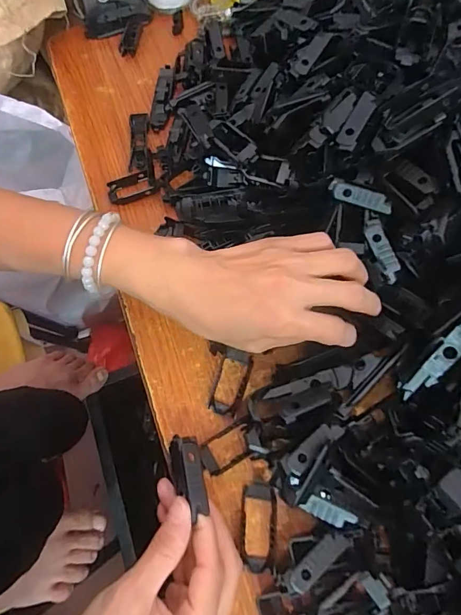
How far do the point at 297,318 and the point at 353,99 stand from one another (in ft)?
0.524

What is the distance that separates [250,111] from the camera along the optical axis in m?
0.328

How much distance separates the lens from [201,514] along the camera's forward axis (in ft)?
0.888

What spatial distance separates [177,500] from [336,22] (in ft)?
1.226

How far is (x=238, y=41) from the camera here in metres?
0.406

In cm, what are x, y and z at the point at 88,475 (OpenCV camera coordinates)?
(-22.5, 24.1, 64.5)

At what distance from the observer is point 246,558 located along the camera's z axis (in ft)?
0.956

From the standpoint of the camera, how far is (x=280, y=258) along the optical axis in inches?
10.13

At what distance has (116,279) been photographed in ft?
0.883

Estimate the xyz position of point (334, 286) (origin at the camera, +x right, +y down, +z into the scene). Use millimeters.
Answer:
(59, -18, 256)

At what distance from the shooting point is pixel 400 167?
0.987ft

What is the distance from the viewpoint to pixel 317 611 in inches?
10.69

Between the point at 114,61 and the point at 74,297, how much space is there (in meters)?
0.474

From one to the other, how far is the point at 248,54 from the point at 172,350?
0.986ft

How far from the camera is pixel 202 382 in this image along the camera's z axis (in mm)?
320

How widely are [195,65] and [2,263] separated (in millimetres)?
270

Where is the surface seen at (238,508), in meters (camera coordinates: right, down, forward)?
(0.000, 0.127, 0.302)
